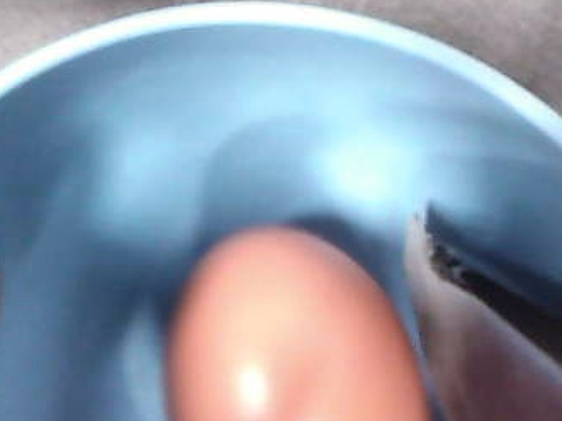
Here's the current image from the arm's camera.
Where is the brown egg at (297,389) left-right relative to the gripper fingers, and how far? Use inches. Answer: 0.5 inches right
